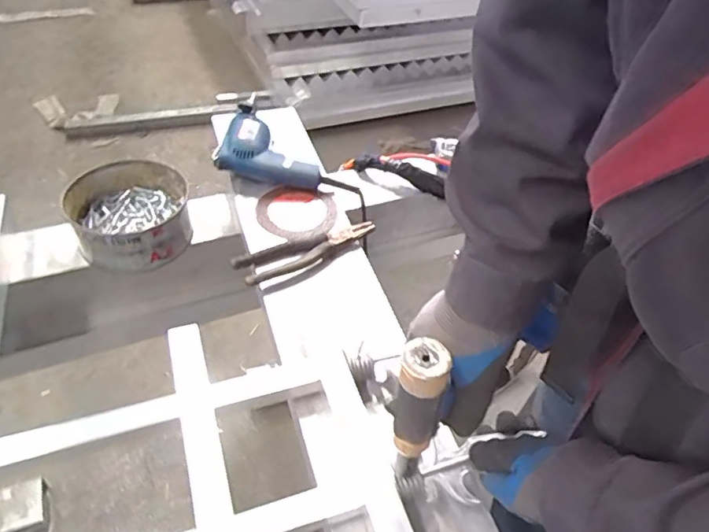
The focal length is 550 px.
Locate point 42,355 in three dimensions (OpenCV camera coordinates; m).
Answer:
(-0.455, 0.130, 0.805)

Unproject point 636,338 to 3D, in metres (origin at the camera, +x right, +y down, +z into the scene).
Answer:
(0.194, 0.050, 0.380)

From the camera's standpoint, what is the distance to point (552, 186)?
37.1cm

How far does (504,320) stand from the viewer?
1.309 feet

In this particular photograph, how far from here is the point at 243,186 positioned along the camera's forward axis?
84.8cm

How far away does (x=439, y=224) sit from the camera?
1.00m

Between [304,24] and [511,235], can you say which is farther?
[304,24]

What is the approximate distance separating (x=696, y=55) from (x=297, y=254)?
58.1cm

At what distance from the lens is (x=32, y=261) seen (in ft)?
2.55

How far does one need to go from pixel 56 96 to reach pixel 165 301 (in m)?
1.96

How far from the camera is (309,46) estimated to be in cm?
215.8

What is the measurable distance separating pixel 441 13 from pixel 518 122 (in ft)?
4.46

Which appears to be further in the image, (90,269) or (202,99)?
(202,99)

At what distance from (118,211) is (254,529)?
0.53 metres

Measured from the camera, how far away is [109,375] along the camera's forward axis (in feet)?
4.47

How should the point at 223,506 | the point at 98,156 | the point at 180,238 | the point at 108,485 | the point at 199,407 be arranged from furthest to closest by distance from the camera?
1. the point at 98,156
2. the point at 108,485
3. the point at 180,238
4. the point at 199,407
5. the point at 223,506

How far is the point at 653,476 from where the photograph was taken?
38.1 cm

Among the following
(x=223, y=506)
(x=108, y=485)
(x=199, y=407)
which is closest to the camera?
(x=223, y=506)

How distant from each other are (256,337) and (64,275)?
74.1 cm

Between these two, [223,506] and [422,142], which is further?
[422,142]

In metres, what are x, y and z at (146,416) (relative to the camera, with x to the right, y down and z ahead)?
(-0.202, 0.146, 0.536)

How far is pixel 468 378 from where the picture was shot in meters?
0.41

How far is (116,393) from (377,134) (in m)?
1.26
